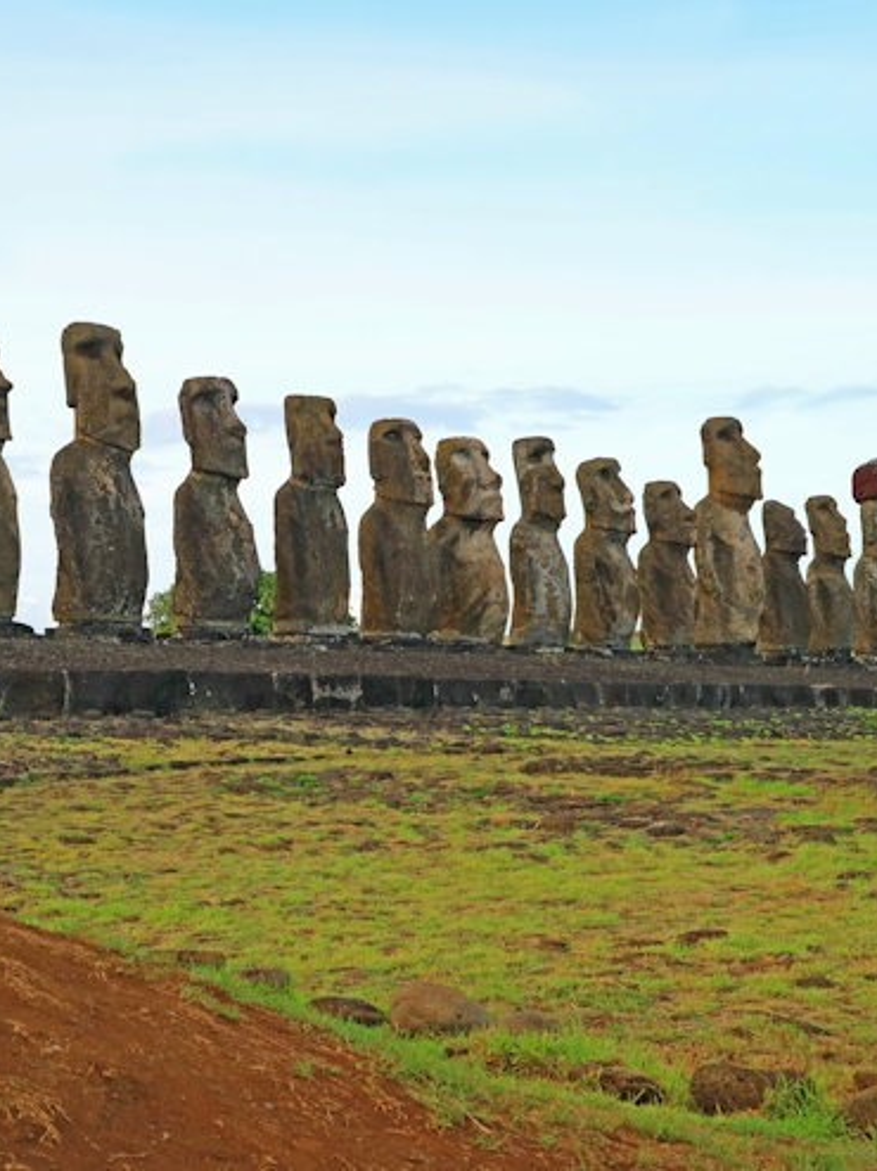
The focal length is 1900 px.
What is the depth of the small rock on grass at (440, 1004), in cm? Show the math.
Endpoints: (389, 1017), (490, 1015)
Real span ≈ 29.5 cm
Span in pixels = √((490 - 389)² + (1017 - 1015)²) = 101 px
Distance = focal length · real span / span in pixels = 1900 · 29.5 / 101 = 555.0 cm
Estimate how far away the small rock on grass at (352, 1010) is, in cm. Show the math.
Endpoints: (310, 1000), (386, 1019)
Real span ≈ 22.7 cm
Span in pixels = √((386 - 310)² + (1019 - 1000)²) = 78 px
Distance = focal length · real span / span in pixels = 1900 · 22.7 / 78 = 552.9 cm
